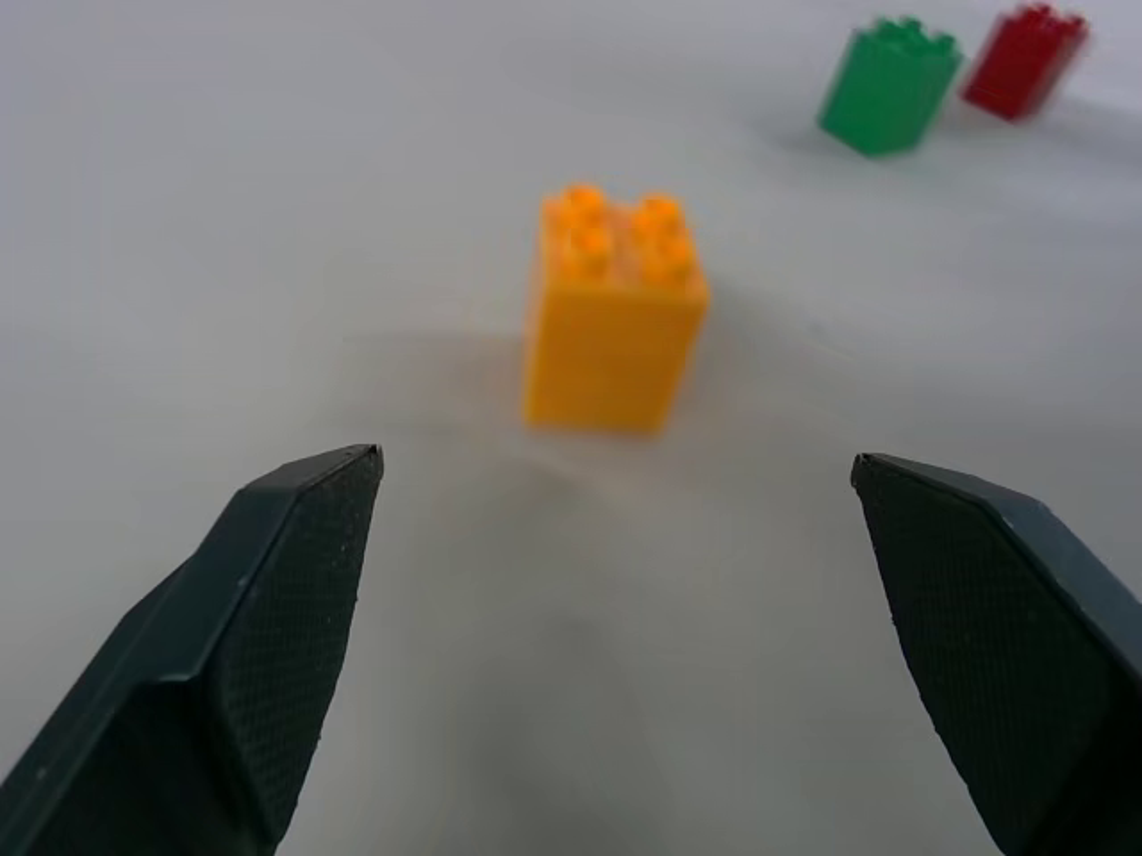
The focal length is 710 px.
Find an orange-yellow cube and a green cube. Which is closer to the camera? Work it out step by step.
Orange-yellow cube: at (620, 298), depth ≈ 13.6 cm
Green cube: at (898, 70), depth ≈ 25.5 cm
Depths: 13.6 < 25.5
Closer: orange-yellow cube
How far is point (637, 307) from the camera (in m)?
0.137
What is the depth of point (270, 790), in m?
0.065
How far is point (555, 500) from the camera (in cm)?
14.8
